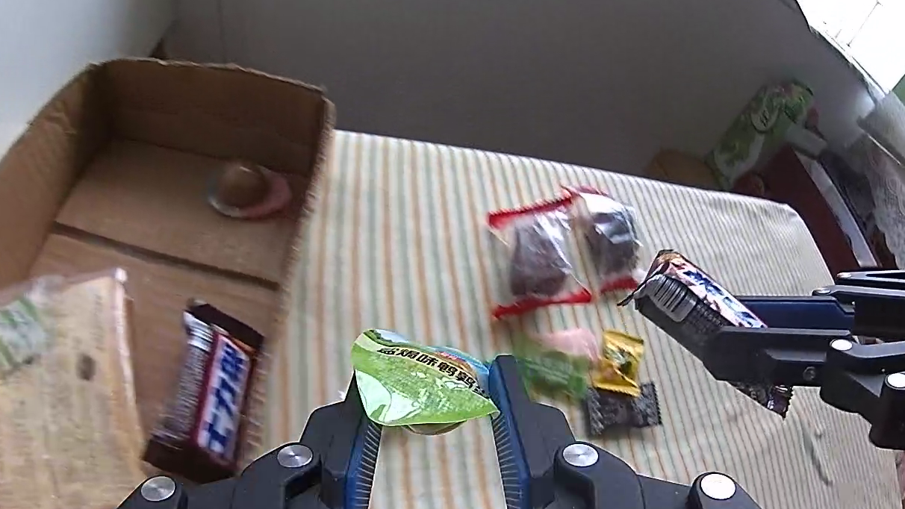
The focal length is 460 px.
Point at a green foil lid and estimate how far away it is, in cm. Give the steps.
Position in the image: (417, 384)
Edge pixels: (353, 370), (497, 408)
Size in the image = sqrt((497 - 353)^2 + (408 - 370)^2) = 149 px
Actual size ≈ 3.2 cm
Distance = focal length * actual size / size in the image = 460 * 3.2 / 149 = 9.9 cm
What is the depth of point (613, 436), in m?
0.232
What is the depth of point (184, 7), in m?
0.532
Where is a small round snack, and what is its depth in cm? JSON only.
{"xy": [244, 190], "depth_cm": 23.7}
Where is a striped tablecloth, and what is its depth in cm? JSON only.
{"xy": [415, 218], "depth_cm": 28.1}
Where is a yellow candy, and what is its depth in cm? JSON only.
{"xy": [620, 363], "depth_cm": 24.9}
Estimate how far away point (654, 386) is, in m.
0.248
